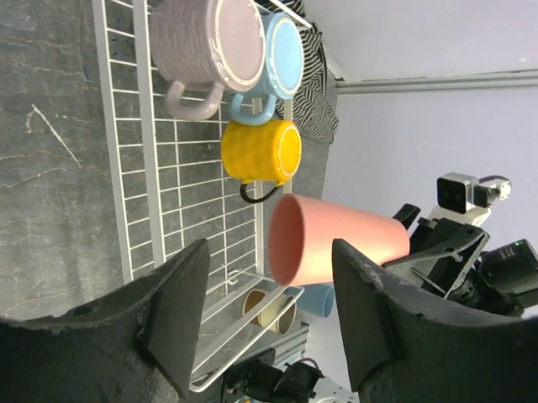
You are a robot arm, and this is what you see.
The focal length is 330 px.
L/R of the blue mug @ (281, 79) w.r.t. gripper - right
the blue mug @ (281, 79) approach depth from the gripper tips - 29.1 cm
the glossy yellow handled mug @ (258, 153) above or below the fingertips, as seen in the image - above
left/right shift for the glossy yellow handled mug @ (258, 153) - 1.6 cm to the left
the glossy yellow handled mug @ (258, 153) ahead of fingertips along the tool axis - 23.7 cm
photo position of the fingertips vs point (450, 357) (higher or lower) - higher
